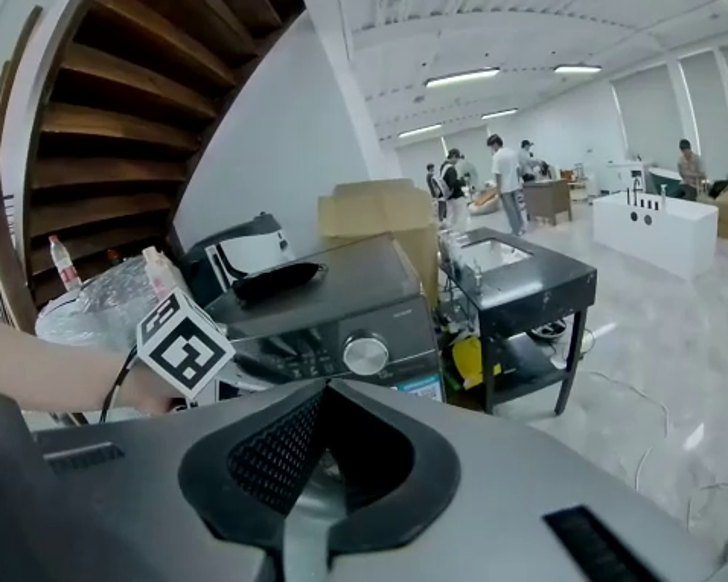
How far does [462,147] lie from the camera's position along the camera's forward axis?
4828 mm

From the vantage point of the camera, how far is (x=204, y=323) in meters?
0.18

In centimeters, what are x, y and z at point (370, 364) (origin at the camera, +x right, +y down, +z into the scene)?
(1.1, 10.6, 32.8)

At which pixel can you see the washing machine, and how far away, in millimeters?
(323,308), 363 millimeters

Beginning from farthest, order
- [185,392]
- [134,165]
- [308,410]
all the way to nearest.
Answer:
1. [134,165]
2. [185,392]
3. [308,410]

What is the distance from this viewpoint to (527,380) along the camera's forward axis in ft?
3.15

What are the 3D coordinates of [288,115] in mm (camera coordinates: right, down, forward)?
(-504, -1228, 1278)

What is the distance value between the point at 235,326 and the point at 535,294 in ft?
2.88

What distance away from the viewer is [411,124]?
4063mm

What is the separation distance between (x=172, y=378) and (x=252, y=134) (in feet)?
5.81

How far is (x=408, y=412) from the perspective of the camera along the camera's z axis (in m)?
0.08

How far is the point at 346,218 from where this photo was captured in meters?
1.06

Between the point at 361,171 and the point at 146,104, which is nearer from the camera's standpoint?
the point at 146,104

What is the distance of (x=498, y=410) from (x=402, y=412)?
1.23 m

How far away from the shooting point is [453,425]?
0.07m

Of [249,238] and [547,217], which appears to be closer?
[249,238]

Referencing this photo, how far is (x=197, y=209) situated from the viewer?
1.51 meters

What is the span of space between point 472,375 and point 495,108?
5659 mm
